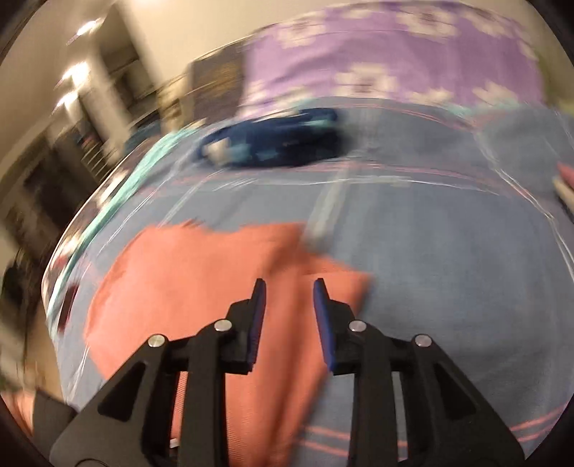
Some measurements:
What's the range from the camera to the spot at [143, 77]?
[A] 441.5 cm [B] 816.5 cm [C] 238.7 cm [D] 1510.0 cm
[C]
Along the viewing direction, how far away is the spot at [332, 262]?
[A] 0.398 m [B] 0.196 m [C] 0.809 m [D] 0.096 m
[B]
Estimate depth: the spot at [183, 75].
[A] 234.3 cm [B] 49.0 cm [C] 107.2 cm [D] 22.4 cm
[C]
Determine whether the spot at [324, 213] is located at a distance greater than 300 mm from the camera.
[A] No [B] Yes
[A]
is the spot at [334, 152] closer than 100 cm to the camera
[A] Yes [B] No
[A]
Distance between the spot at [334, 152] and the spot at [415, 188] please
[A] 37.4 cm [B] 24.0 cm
[B]
